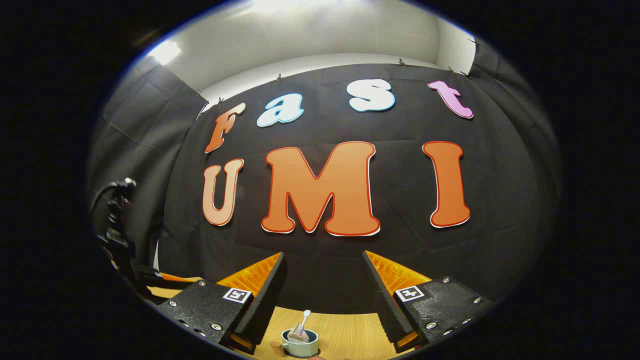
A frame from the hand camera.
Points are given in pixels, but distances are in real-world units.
Going straight from pixel x=247, y=193 to pixel x=360, y=161 covers forty centimetres.
Looking at pixel x=235, y=224 and pixel x=301, y=79, the camera sits closer to pixel x=235, y=224.
The z-distance from the camera to pixel x=338, y=231 is forty-one centimetres.
The distance from the camera to pixel x=247, y=193 comes out to fifty-three centimetres.
